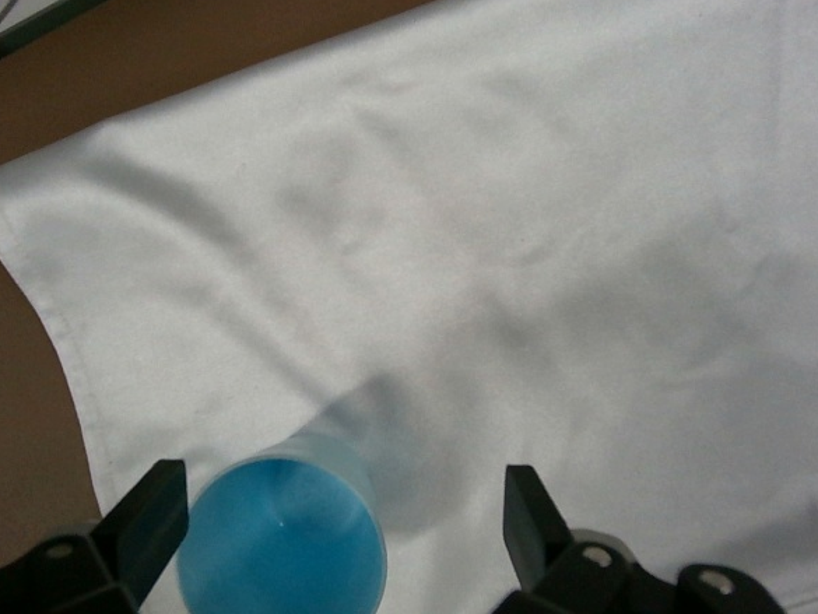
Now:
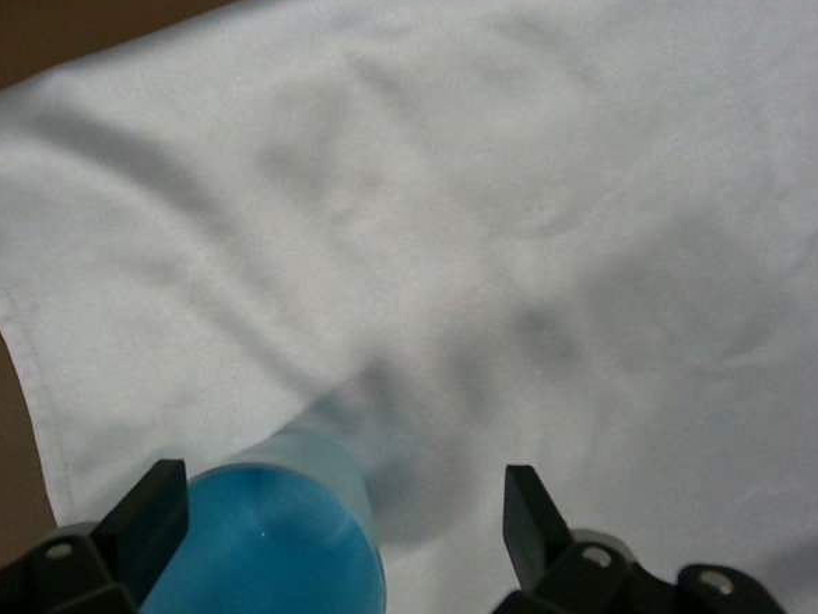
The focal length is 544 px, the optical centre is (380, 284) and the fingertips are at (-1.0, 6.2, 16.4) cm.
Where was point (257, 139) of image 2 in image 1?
[277, 180]
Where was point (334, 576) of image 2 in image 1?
[343, 559]
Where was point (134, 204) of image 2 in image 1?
[172, 237]
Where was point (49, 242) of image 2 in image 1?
[98, 270]
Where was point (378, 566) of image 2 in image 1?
[383, 553]
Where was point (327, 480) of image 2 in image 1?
[339, 474]
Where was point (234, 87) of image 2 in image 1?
[257, 136]
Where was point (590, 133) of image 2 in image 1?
[565, 175]
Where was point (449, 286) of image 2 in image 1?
[443, 307]
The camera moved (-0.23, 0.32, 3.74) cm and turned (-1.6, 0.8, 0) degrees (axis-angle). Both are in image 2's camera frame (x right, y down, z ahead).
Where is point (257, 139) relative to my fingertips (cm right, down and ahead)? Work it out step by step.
In image 1: (277, 180)
Lens distortion: small
With the camera's turn undone = (277, 180) rotated by (1.6, -0.8, 0) degrees = (268, 164)
Shift in y = 164 - 139 = 25 px
Pixels from centre = 164 - 284 = -120 px
Depth = (focal length * move down - pixels from centre * move ahead) / shift = (544 * 0.32 - (-120) * 3.74) / 25 = (174.08 - (-448.8)) / 25 = 622.88 / 25 = 24.9 cm
Right of the camera = (x - centre x) * depth / focal length = (257 - 380) * 24.9 / 544 = -5.6 cm
Down from the camera = (y - centre y) * depth / focal length = (139 - 284) * 24.9 / 544 = -6.6 cm
Offset = (right, down, depth) - fingertips = (-5.6, -6.6, 24.9) - (-1.0, 6.2, 16.4) = (-4.6, -12.8, 8.5) cm
Between the fingers? no
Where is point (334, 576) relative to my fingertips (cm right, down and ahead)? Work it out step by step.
In image 1: (343, 559)
Lens distortion: small
With the camera's turn undone = (343, 559) rotated by (1.6, -0.8, 0) degrees = (336, 540)
Shift in y = 540 - 576 = -36 px
Pixels from centre = 540 - 284 = 256 px
Depth = (focal length * move down - pixels from centre * move ahead) / shift = (544 * 0.32 - 256 * 3.74) / (-36) = (174.08 - 957.44) / (-36) = -783.36 / (-36) = 21.8 cm
Right of the camera = (x - centre x) * depth / focal length = (334 - 380) * 21.8 / 544 = -1.8 cm
Down from the camera = (y - centre y) * depth / focal length = (576 - 284) * 21.8 / 544 = 11.7 cm
Offset = (right, down, depth) - fingertips = (-1.8, 11.7, 21.8) - (-1.0, 6.2, 16.4) = (-0.8, 5.5, 5.4) cm
Between the fingers? no
